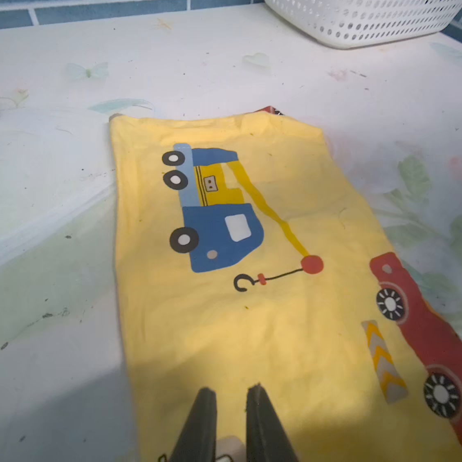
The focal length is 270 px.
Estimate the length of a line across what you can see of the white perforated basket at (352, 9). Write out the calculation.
Actual size ≈ 29.2 cm
Opposite edges: (273, 10), (459, 10)
Size in pixels = 459 - 273 = 186 px
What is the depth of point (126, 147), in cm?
21.0
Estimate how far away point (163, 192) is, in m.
0.191
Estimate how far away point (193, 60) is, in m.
0.313
